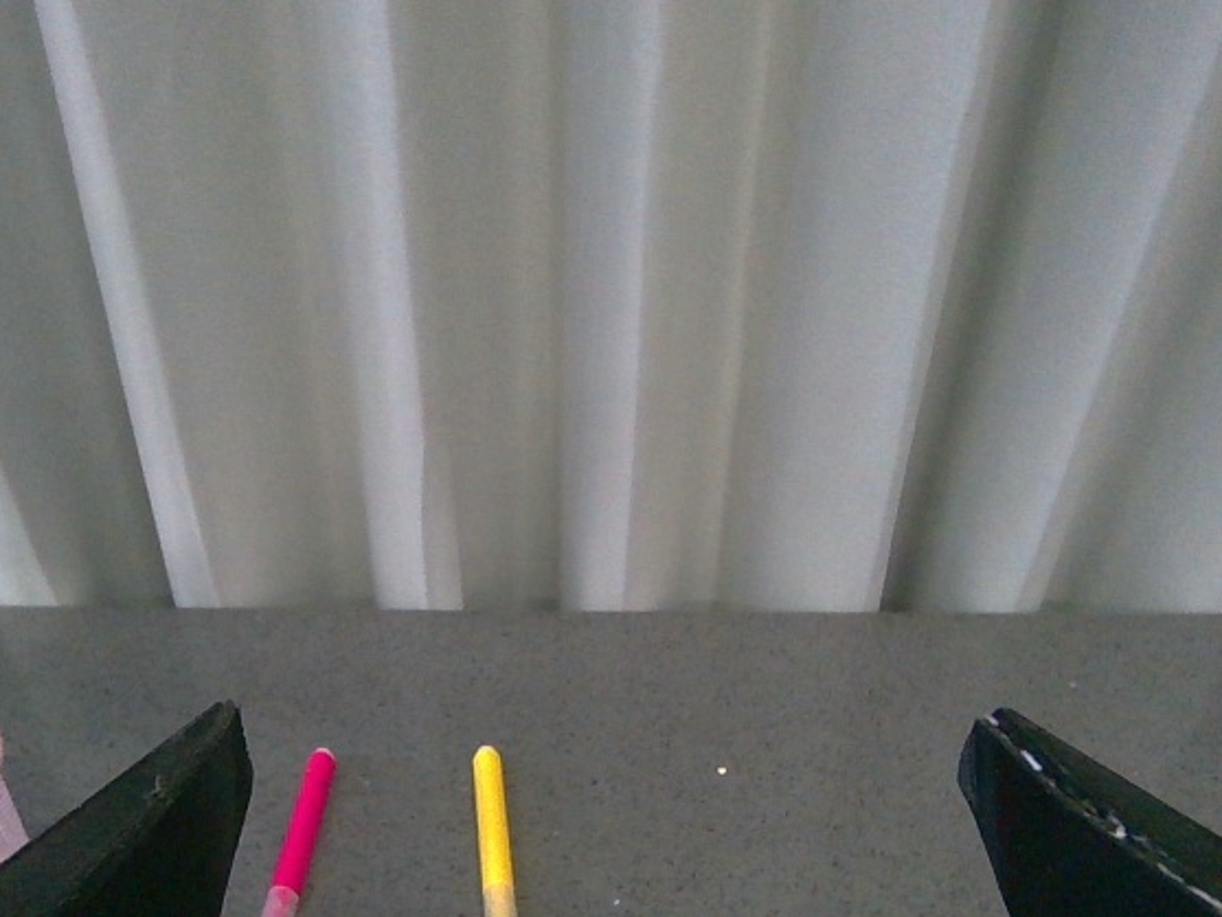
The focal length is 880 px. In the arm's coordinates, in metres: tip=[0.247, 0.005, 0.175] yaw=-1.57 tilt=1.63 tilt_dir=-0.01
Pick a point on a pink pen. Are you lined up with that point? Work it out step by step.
Pink pen: at (292, 865)
Going straight down, the gripper lands: below the picture
Gap right in the picture ≈ -0.130 m
Gap up in the picture ≈ 0.236 m
Picture right, in the arm's axes = (cos(yaw), sin(yaw)) = (cos(-1.57), sin(-1.57)) = (0.001, -1.000)
Picture up, in the arm's axes = (-sin(yaw), cos(yaw)) = (1.000, 0.001)
Move = gap right × picture right + gap up × picture up = -0.130 × (0.001, -1.000) + 0.236 × (1.000, 0.001) = (0.236, 0.130) m
New position = tip + move = (0.247, 0.005) + (0.236, 0.130) = (0.483, 0.135) m
Distance to move = √(0.236² + 0.130²) = 0.269 m
Lined up (within 0.02 m)? 0.269 ≥ 0.02, so no
